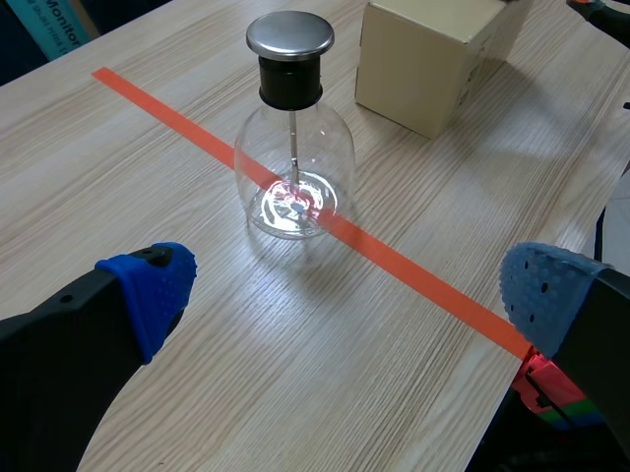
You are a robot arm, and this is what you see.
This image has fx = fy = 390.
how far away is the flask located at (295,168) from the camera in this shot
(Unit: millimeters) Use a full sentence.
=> Looking through the camera, the flask located at (295,168) is about 262 mm away.
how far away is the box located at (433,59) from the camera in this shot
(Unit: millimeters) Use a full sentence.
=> Looking through the camera, the box located at (433,59) is about 324 mm away.
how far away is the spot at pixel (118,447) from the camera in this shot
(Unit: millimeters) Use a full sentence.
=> Looking through the camera, the spot at pixel (118,447) is about 241 mm away.
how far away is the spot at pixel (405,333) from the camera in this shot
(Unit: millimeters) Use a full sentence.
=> Looking through the camera, the spot at pixel (405,333) is about 277 mm away.
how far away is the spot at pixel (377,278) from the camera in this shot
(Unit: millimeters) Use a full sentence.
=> Looking through the camera, the spot at pixel (377,278) is about 301 mm away.
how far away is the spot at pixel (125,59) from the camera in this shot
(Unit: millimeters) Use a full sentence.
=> Looking through the camera, the spot at pixel (125,59) is about 455 mm away.
